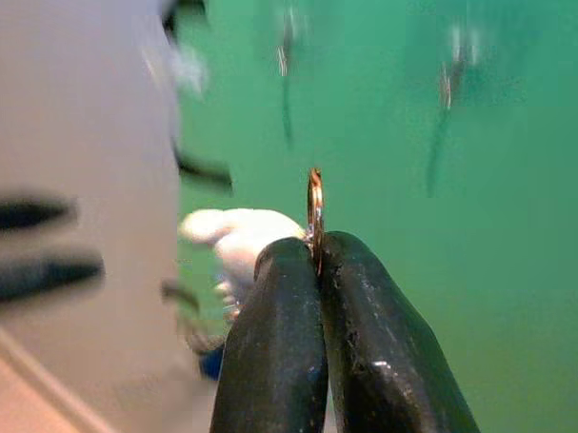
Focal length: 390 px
Operator: dist the spot at pixel (343,137) to the spot at pixel (33,364)?
(1) 0.521 m
(2) 1.958 m
(3) 1.010 m
(4) 3.797 m
Robot: 3
Operator: dist the spot at pixel (345,46) to the spot at pixel (429,66)?
(1) 0.057 m
(2) 0.023 m
(3) 0.036 m
Robot: 1
Operator: dist the spot at pixel (408,80) to the spot at pixel (272,110)?
(1) 0.183 m
(2) 0.106 m
(3) 0.061 m
(4) 0.317 m
Robot: 2
Operator: Which has the lower depth value, the spot at pixel (343,137) or the spot at pixel (401,0)?
(1) the spot at pixel (401,0)
(2) the spot at pixel (343,137)
Robot: 1
Operator: Check whether the distance from the camera to the spot at pixel (429,66) is below 0.3 m.
(1) No
(2) Yes
Robot: 2
Operator: Which would the camera see as farther away: the spot at pixel (345,46) or the spot at pixel (272,110)?
(1) the spot at pixel (272,110)
(2) the spot at pixel (345,46)
Robot: 1
